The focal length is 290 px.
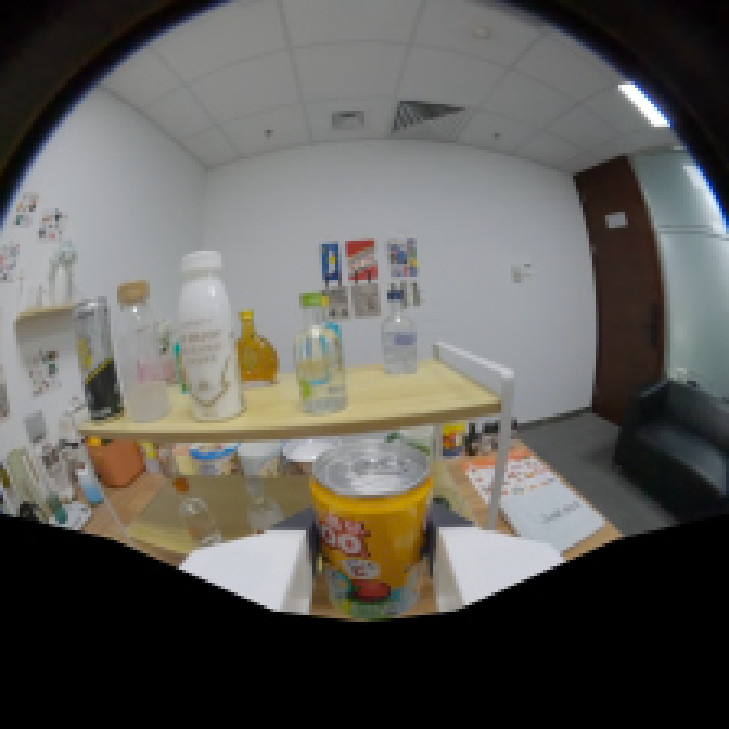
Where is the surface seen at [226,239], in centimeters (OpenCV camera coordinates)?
(-105.8, -97.5, 183.2)

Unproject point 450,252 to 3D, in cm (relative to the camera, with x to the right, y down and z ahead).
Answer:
(64.6, -86.1, 195.2)

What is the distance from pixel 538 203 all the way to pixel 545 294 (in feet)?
2.87

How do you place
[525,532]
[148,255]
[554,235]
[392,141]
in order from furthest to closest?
[554,235]
[392,141]
[148,255]
[525,532]

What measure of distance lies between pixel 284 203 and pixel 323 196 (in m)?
0.30

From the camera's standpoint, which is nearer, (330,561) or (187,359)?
(330,561)

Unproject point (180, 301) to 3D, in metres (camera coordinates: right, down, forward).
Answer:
(-0.156, -0.056, 0.201)

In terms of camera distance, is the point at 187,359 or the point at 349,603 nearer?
the point at 349,603

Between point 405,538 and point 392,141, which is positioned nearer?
point 405,538

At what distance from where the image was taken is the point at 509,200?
1881mm

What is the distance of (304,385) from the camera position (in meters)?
0.22

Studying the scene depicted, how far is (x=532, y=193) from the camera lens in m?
1.87

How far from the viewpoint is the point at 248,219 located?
181.9 cm

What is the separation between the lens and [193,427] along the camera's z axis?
0.21 metres

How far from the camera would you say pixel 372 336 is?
6.683 ft

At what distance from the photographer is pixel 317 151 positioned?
1744mm

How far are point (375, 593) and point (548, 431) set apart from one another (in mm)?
2711

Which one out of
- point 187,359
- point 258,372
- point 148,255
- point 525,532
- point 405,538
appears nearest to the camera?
point 405,538

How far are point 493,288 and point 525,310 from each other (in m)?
0.37

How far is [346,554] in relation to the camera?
8.9 cm

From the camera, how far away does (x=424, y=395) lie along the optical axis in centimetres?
24.7

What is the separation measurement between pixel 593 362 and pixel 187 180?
399.9 cm

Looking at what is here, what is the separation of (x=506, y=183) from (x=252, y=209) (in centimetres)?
212.0
